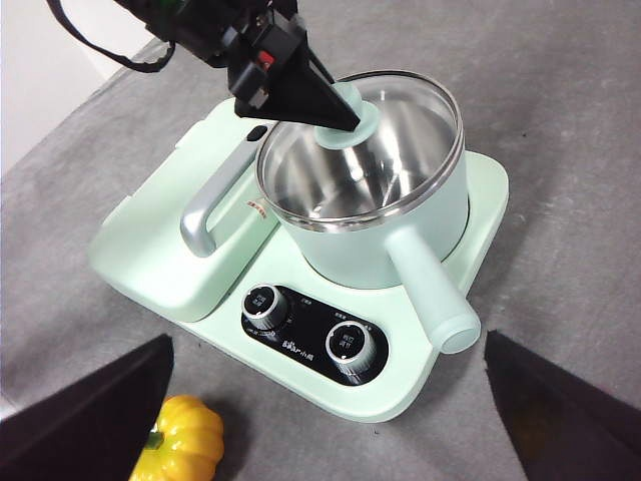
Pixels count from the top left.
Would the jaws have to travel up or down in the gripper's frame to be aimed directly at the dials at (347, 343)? down
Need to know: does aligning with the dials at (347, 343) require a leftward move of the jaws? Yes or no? no
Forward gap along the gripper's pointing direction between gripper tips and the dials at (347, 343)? 16.8 cm
